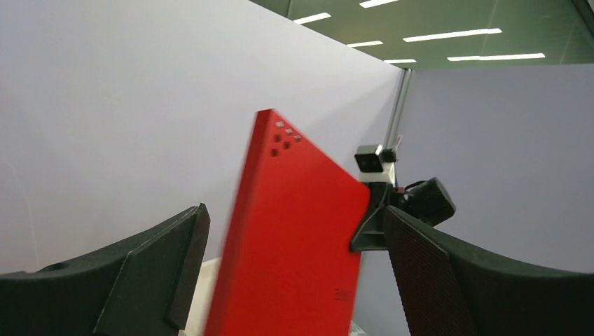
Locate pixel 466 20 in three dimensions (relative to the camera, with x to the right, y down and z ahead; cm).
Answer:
(155.8, -139.5, 275.6)

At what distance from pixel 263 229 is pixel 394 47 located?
10.905 feet

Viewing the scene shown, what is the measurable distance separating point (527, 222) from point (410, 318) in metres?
0.87

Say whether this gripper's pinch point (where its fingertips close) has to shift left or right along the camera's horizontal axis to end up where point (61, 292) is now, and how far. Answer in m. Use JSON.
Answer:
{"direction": "left", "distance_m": 0.044}

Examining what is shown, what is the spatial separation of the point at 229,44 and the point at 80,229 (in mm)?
532

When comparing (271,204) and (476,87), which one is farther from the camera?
(476,87)

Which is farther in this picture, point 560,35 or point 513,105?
point 560,35

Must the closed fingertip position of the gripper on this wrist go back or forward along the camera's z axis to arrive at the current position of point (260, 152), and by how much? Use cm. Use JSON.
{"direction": "forward", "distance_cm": 12.2}

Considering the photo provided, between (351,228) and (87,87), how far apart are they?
0.57 meters

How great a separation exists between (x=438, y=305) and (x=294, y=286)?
0.755 feet

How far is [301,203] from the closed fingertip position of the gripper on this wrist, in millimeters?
167

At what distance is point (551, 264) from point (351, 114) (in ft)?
2.19

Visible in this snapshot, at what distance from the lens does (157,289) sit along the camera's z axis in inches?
3.75

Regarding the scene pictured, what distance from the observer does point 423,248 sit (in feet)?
0.33

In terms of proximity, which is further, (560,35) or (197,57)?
(560,35)

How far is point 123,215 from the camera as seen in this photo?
26.84 inches

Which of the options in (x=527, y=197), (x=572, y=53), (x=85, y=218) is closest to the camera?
(x=85, y=218)

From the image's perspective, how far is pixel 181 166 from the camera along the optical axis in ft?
2.39

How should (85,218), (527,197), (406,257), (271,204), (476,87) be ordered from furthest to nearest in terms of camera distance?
1. (476,87)
2. (527,197)
3. (85,218)
4. (271,204)
5. (406,257)

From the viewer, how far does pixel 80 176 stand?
61.6 centimetres

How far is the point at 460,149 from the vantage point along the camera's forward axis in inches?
36.90

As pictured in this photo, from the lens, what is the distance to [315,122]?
927 millimetres

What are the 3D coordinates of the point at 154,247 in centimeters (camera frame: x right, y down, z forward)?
(-4.5, 2.4, 9.4)

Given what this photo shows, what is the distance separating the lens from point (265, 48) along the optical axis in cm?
77.7

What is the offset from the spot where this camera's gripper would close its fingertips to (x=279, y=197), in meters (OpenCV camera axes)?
(-0.016, 0.006, 0.139)

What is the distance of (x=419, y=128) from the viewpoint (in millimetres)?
1054

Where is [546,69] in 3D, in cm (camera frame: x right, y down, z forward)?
(65.8, -27.0, 79.2)
